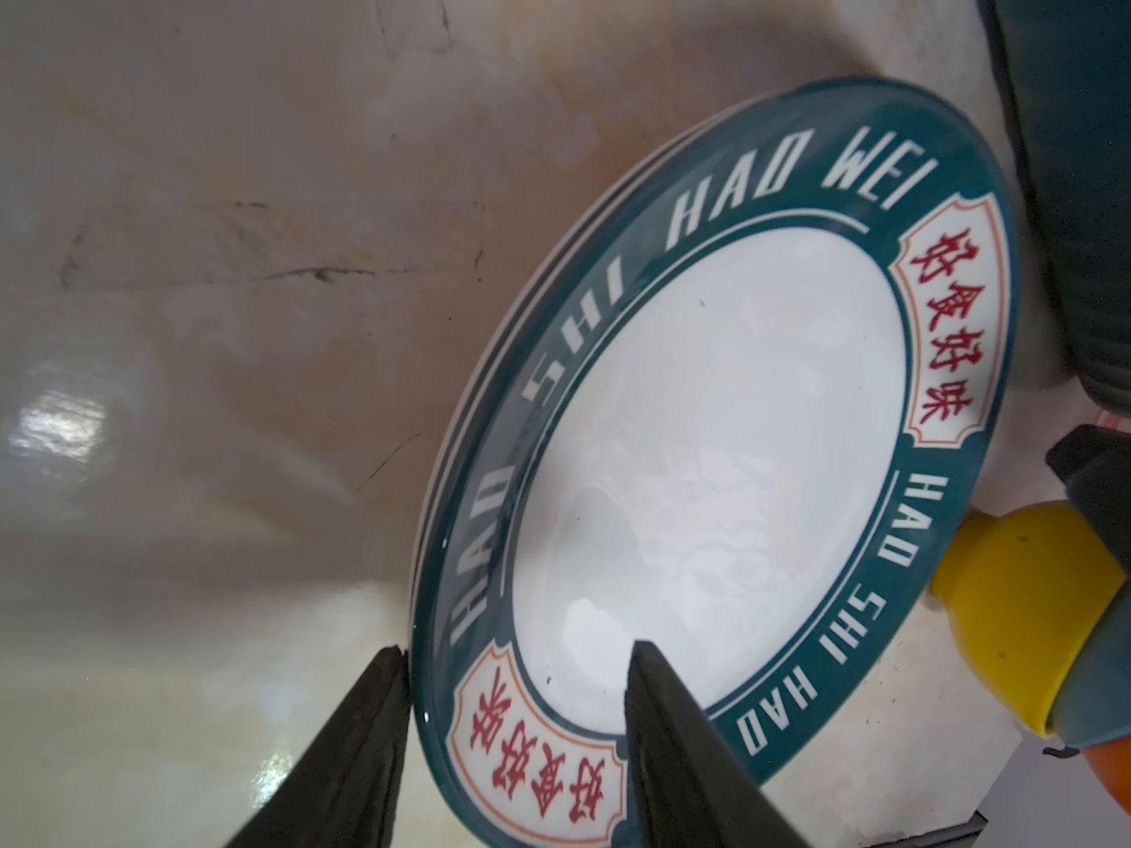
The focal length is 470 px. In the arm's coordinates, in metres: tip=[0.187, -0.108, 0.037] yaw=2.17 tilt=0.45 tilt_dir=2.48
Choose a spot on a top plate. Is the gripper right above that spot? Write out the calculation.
Top plate: pixel (716, 437)
Going straight down, the gripper lands at: (489, 644)
Gap right in the image ≈ 0.069 m
Gap up in the image ≈ 0.030 m
Image right, in the arm's axes = (cos(yaw), sin(yaw)) = (cos(2.17), sin(2.17)) = (-0.564, 0.826)
Image up, in the arm's axes = (-sin(yaw), cos(yaw)) = (-0.826, -0.564)
Move = gap right · image right + gap up · image up = 0.069 · (-0.564, 0.826) + 0.030 · (-0.826, -0.564) = (-0.064, 0.040) m
Target = tip + move = (0.187, -0.108) + (-0.064, 0.040) = (0.123, -0.068) m
Length of the move = √((-0.064)² + 0.040²) = 0.075 m
Lined up (within 0.02 m)? 0.075 ≥ 0.02, so no
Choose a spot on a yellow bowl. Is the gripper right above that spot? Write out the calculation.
Yellow bowl: pixel (1027, 581)
Going straight down, the gripper lands at: (489, 644)
Gap right in the image ≈ 0.257 m
Gap up in the image ≈ -0.062 m (measured parallel to the ground, though from here the point appears above the landing spot)
Image right, in the arm's axes = (cos(yaw), sin(yaw)) = (cos(2.17), sin(2.17)) = (-0.564, 0.826)
Image up, in the arm's axes = (-sin(yaw), cos(yaw)) = (-0.826, -0.564)
Move = gap right · image right + gap up · image up = 0.257 · (-0.564, 0.826) + (-0.062) · (-0.826, -0.564) = (-0.094, 0.247) m
Target = tip + move = (0.187, -0.108) + (-0.094, 0.247) = (0.093, 0.139) m
Length of the move = √((-0.094)² + 0.247²) = 0.264 m
Lined up (within 0.02 m)? 0.264 ≥ 0.02, so no
